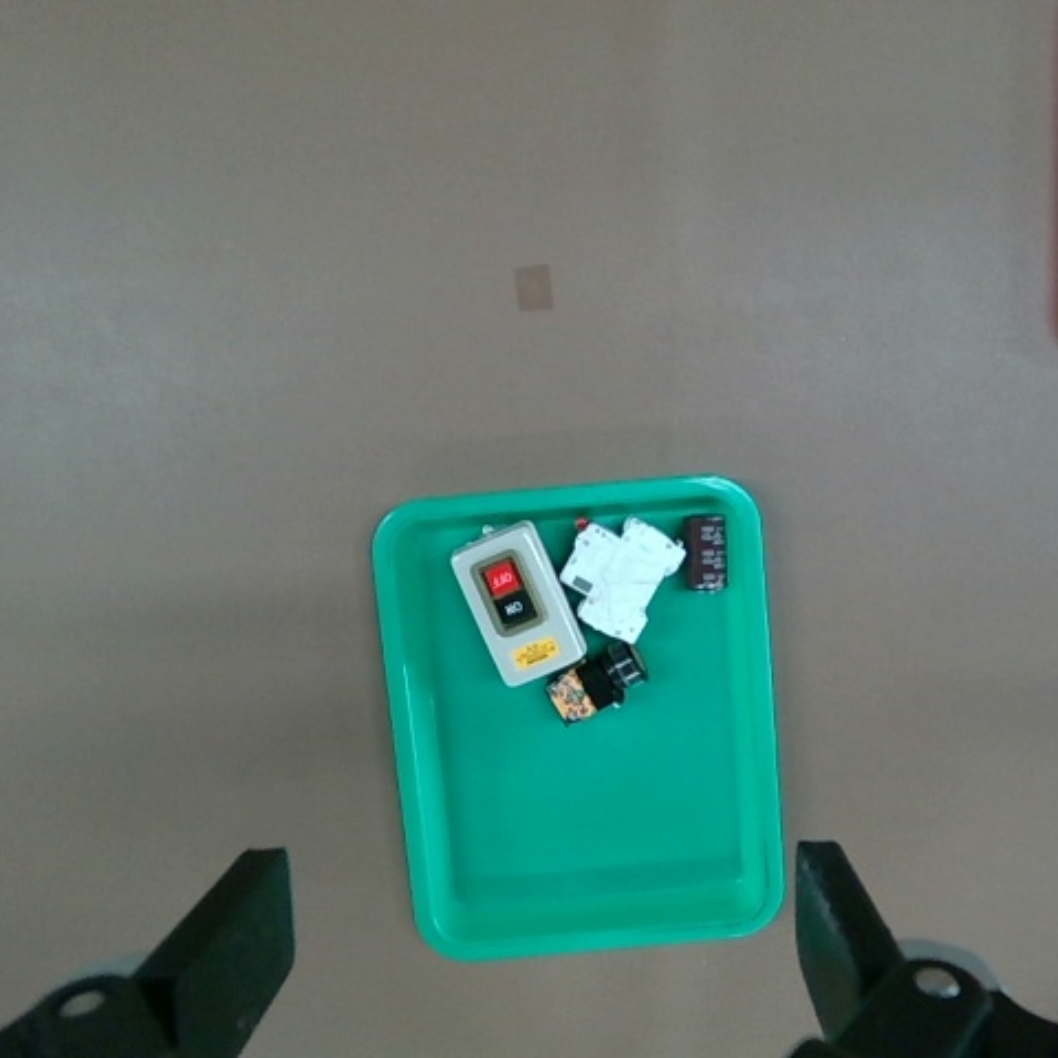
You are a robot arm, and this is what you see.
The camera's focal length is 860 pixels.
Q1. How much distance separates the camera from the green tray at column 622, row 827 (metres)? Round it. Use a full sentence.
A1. Looking through the camera, the green tray at column 622, row 827 is about 0.63 m away.

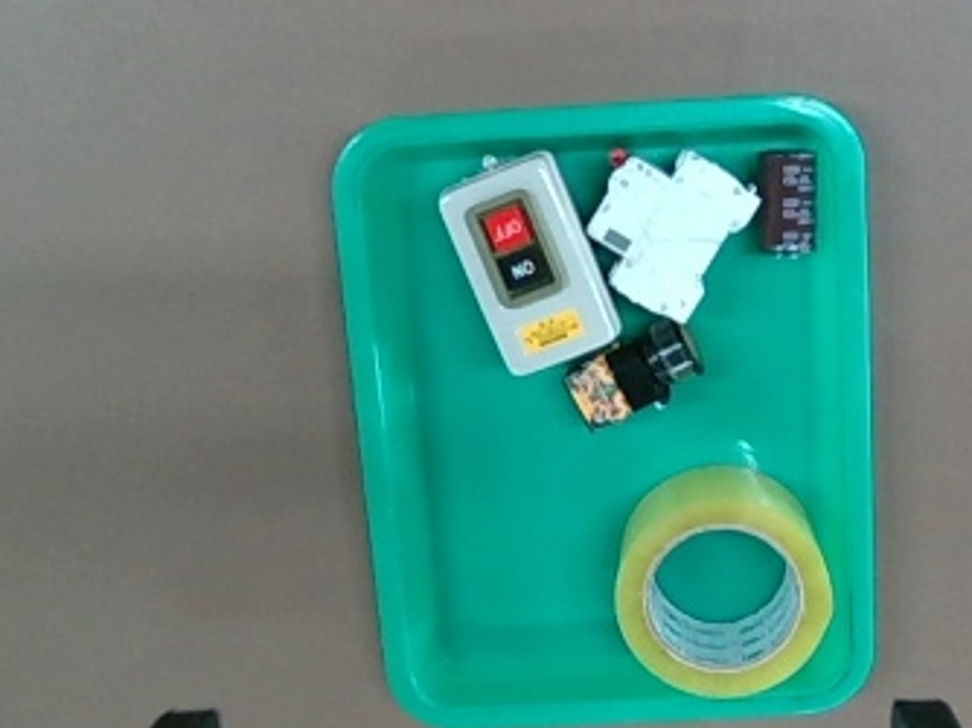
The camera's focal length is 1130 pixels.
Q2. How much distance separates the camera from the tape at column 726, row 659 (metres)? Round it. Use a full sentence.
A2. Looking through the camera, the tape at column 726, row 659 is about 0.59 m away.

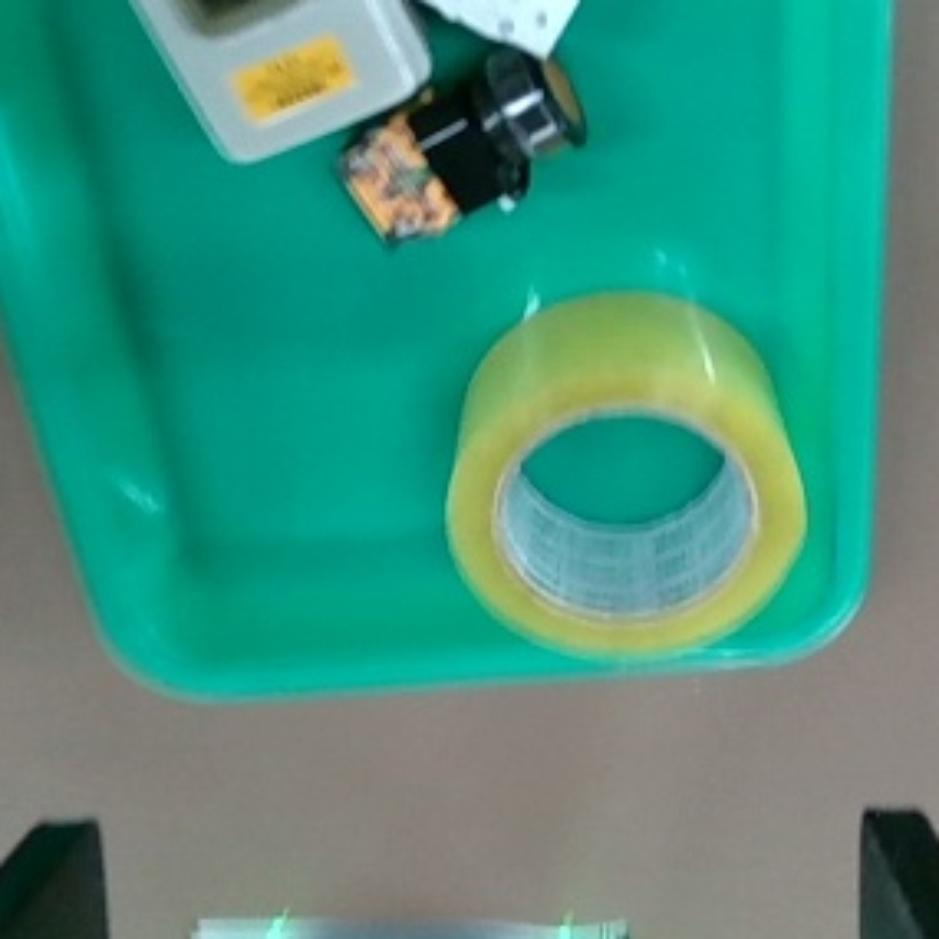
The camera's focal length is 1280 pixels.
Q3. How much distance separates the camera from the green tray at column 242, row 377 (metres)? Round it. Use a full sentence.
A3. Looking through the camera, the green tray at column 242, row 377 is about 0.42 m away.

